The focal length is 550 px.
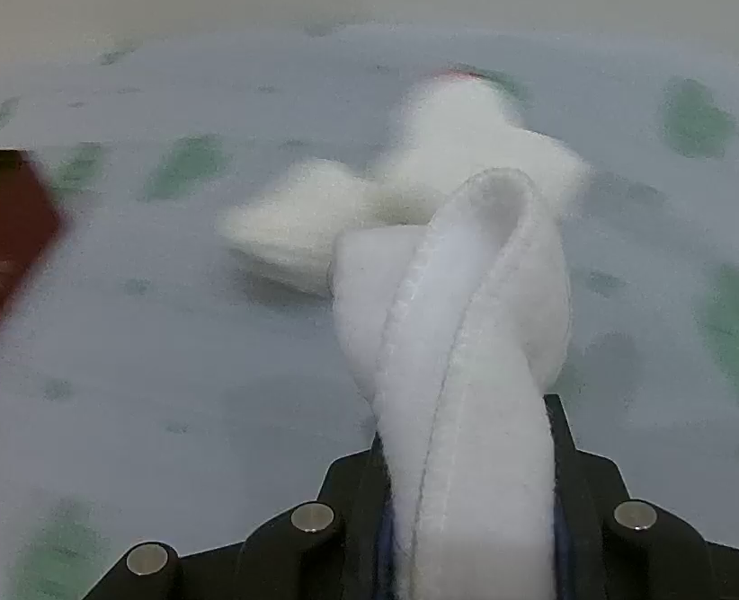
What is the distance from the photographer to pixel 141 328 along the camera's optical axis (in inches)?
9.39

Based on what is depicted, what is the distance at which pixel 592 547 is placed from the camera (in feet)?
0.23

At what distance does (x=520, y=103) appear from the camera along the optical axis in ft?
0.98

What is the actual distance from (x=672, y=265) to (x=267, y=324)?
0.17 meters

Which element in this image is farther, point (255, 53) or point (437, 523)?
point (255, 53)

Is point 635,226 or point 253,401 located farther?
point 635,226

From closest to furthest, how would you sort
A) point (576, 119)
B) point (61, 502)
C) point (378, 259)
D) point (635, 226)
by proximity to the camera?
point (378, 259) < point (61, 502) < point (635, 226) < point (576, 119)

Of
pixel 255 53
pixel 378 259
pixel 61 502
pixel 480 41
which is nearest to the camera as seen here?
pixel 378 259

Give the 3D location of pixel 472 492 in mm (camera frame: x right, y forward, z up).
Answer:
(15, 82, -30)

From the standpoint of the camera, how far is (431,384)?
9.6cm

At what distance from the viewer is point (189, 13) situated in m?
0.40

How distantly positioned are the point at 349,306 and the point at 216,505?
10.8 centimetres

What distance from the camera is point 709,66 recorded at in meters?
0.29

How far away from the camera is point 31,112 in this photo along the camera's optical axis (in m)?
0.41

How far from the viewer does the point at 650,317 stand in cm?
20.0

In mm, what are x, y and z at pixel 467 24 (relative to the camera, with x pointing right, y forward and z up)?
(61, 343, 188)

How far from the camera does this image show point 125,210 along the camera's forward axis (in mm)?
296

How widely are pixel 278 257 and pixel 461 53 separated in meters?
0.22

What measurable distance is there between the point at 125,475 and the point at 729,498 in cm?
21.8

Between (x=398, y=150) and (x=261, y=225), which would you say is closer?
(x=261, y=225)

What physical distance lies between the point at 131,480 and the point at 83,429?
37 mm

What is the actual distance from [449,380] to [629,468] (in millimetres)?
113

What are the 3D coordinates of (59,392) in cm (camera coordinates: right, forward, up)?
(-14.2, 22.3, -4.3)
